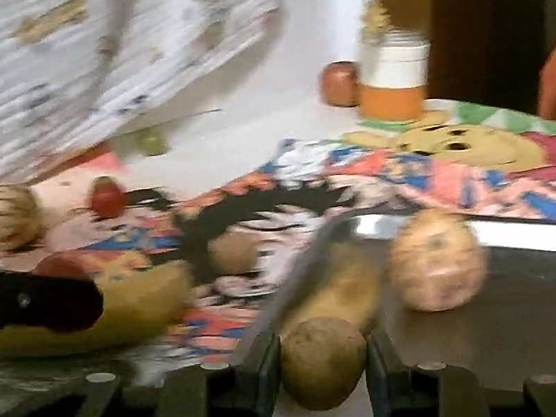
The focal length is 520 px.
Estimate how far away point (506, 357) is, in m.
0.238
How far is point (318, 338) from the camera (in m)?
0.128
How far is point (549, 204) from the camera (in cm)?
35.3
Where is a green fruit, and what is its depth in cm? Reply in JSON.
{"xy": [148, 141], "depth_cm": 50.7}
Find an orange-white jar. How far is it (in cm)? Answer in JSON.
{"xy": [393, 74], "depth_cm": 57.0}
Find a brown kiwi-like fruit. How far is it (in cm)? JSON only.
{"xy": [321, 361], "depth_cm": 12.4}
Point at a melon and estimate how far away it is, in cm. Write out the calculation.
Position in the image: (437, 259)
Opposite edges: (410, 218), (460, 305)
Size in the image = sqrt((460 - 410)**2 + (305 - 218)**2) = 100 px
Actual size ~ 5.2 cm
Distance from the camera = focal length * actual size / size in the image = 520 * 5.2 / 100 = 27.0 cm
